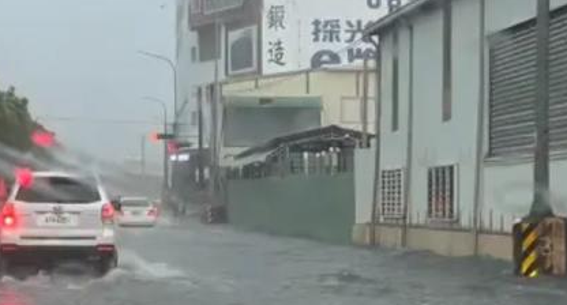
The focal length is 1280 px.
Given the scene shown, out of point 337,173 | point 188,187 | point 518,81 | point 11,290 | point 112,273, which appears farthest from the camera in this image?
point 188,187

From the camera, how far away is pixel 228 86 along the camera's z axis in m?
72.3

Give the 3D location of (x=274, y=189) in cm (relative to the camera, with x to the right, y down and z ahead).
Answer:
(-34, 143, 4879)

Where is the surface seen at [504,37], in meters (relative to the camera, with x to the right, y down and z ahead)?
(4.28, -2.22, 24.61)

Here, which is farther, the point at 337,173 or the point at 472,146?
the point at 337,173

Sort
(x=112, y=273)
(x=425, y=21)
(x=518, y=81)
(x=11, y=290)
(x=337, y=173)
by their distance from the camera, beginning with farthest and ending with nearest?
(x=337, y=173)
(x=425, y=21)
(x=518, y=81)
(x=112, y=273)
(x=11, y=290)

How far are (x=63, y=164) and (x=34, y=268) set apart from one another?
260 inches

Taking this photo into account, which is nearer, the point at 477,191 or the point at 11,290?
the point at 11,290

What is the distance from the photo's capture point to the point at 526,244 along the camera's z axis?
19.5 meters

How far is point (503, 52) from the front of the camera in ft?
81.1

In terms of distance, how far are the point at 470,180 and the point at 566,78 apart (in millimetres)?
5102

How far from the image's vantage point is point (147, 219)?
49148mm

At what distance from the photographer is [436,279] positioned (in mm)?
20325

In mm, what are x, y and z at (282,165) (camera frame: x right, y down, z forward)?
(-25, 492, 48470)

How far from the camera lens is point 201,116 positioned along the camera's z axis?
2958 inches

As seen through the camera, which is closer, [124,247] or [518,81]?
[518,81]

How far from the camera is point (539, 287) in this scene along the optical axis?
17.9 m

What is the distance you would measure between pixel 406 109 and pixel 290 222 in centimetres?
1477

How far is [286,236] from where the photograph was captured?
145 feet

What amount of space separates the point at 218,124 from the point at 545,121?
53973mm

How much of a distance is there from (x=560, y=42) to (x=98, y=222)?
341 inches

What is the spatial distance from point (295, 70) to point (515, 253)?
59891 millimetres

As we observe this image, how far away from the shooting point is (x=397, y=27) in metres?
32.1
